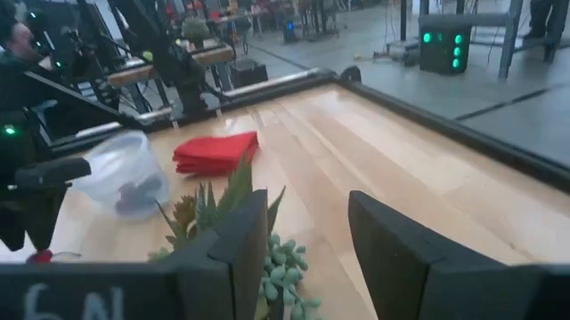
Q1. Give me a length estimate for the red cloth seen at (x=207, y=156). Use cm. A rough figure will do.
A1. 14 centimetres

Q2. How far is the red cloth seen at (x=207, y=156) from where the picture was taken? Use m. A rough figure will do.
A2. 0.46 metres

